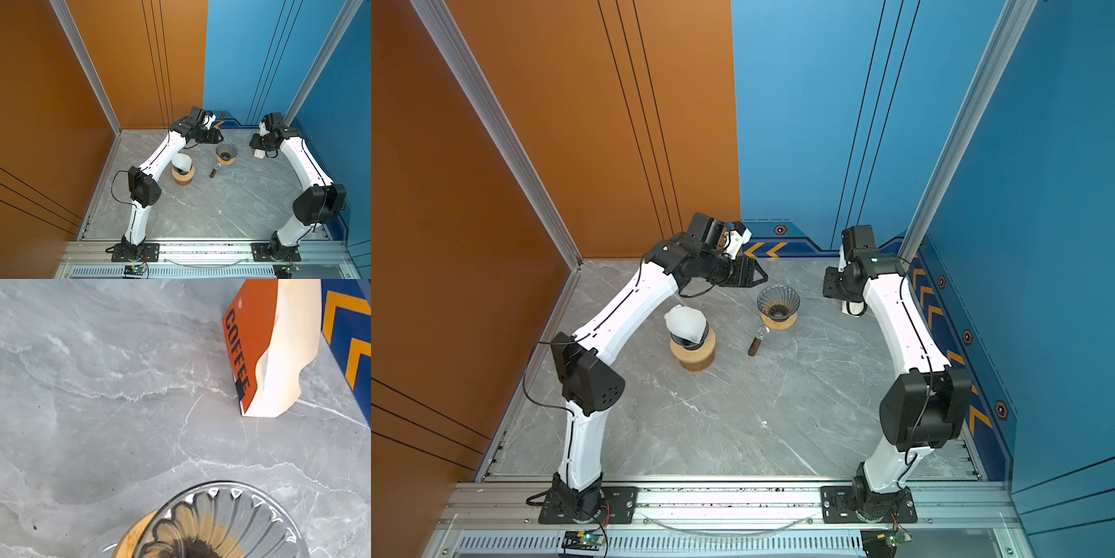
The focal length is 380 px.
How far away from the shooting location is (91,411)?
389 millimetres

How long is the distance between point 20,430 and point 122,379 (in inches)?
4.30

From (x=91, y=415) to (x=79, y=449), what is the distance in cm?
3.5

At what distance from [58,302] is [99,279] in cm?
5.7

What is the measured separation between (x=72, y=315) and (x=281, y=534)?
12.16 inches

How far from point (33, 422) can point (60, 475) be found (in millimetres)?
50

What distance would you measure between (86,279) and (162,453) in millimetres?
190

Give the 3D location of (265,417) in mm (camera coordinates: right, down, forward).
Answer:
(105, 2, 480)

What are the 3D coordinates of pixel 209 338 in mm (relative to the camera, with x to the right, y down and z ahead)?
(33, -88, 487)

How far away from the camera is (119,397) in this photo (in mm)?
407

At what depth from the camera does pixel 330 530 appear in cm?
45.7

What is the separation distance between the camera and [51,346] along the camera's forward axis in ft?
1.307

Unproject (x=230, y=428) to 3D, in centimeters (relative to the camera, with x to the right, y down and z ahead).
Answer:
(5.5, 1.3, 45.0)

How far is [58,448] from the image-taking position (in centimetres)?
36.2

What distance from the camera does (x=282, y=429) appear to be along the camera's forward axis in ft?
1.590

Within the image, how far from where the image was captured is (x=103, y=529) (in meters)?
0.350

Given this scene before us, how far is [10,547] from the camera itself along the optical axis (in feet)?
1.037

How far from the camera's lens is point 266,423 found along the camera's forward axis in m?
0.477
